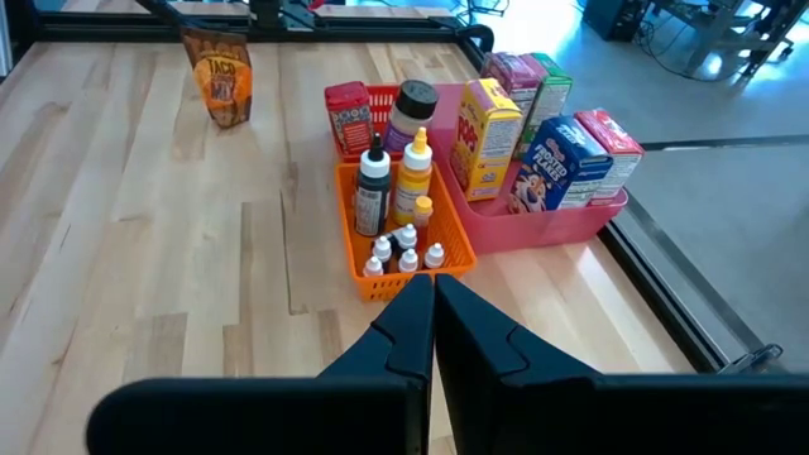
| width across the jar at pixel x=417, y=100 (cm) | 4.4 |
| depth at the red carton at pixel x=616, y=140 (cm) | 40.2 |
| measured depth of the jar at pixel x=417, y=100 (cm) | 43.4 |
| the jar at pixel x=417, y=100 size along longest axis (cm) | 7.8 |
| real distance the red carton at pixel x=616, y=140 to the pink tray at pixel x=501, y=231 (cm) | 14.3 |
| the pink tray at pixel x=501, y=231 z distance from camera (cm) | 42.2 |
